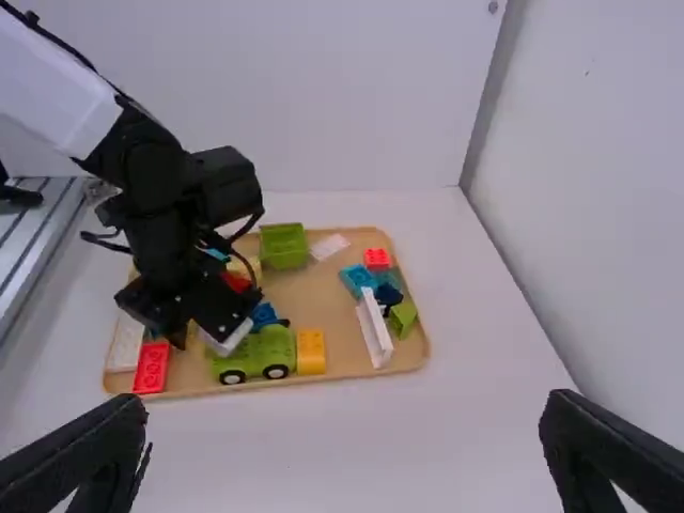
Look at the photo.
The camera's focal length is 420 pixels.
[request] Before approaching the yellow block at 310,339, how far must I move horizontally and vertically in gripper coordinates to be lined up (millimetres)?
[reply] 41 millimetres left, 229 millimetres down.
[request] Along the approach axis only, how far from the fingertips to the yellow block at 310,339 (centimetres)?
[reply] 33.9 centimetres.
